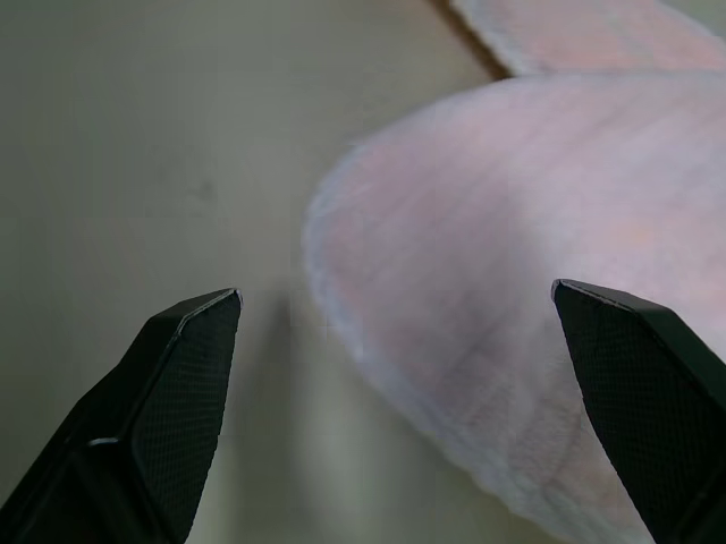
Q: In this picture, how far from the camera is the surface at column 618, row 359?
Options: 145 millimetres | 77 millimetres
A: 77 millimetres
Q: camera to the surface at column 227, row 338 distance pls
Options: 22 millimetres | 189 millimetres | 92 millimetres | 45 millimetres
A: 92 millimetres
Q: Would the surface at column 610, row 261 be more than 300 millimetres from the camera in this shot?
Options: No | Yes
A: No
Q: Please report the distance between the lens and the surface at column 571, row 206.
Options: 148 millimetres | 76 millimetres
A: 148 millimetres
